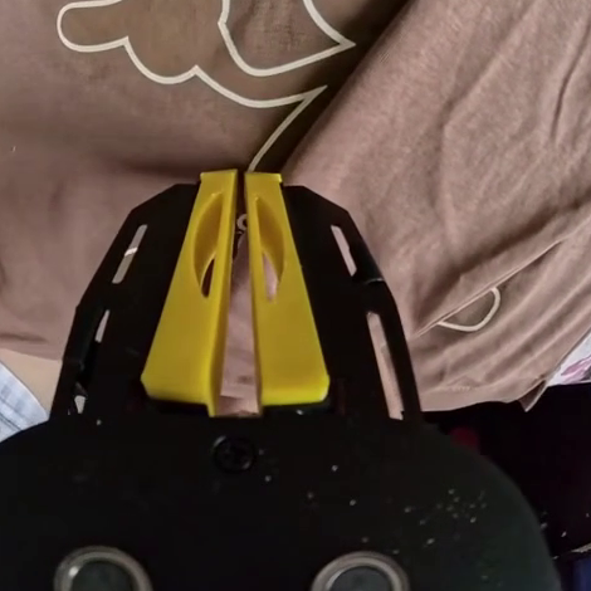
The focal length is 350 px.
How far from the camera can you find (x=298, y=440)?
57mm

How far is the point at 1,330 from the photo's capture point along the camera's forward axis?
0.232 metres

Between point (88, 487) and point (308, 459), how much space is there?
3.4 cm

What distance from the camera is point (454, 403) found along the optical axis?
339 mm

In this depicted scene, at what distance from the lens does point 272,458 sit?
0.055 metres

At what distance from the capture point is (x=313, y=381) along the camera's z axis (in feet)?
0.224

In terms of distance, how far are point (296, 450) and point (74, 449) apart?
3.5 centimetres

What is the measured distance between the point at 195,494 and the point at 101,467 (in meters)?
0.015

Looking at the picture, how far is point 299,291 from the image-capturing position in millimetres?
81

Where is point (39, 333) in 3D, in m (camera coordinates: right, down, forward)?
(-0.195, 0.043, 0.235)

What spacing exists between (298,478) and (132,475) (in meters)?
0.025

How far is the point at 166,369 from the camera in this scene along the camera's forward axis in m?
0.066

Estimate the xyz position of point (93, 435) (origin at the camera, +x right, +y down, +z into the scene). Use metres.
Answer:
(-0.031, 0.025, 0.052)

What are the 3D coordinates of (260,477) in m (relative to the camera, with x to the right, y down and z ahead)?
(-0.004, 0.028, 0.053)

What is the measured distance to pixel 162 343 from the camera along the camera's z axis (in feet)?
0.227

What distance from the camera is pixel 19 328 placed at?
0.232 meters
